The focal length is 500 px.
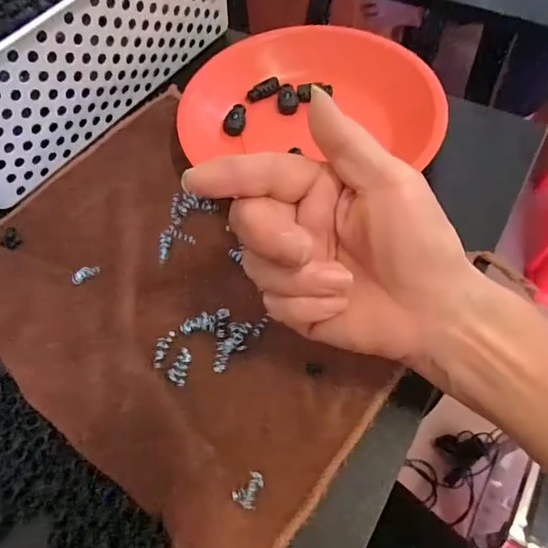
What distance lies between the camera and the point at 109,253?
0.342 meters

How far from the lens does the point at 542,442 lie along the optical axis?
237 millimetres

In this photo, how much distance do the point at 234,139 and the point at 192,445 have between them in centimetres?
23.0

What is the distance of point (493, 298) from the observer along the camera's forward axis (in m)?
0.230

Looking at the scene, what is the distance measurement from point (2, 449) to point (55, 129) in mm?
217

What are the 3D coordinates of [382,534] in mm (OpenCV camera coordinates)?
(105, 252, 481)

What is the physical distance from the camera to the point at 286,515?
257 mm

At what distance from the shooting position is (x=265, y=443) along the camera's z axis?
0.276 meters

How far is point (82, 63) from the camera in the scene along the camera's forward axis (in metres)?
0.342

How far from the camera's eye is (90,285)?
0.322m

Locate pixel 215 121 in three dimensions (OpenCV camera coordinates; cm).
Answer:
(-4.5, -11.8, 38.4)

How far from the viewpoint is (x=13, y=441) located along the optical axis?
0.931 feet

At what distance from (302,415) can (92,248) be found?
0.606 feet

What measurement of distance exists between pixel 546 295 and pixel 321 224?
1042mm

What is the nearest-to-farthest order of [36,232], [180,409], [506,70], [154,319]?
[180,409] < [154,319] < [36,232] < [506,70]

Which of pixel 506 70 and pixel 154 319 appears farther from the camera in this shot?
pixel 506 70

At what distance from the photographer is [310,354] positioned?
0.298 m

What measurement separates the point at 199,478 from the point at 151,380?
0.063 meters

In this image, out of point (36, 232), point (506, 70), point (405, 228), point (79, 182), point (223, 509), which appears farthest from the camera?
point (506, 70)

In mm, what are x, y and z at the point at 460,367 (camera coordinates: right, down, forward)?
(88, 44, 235)

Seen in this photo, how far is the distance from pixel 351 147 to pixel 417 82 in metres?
0.196

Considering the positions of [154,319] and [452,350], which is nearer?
[452,350]

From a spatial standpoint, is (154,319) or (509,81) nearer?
(154,319)
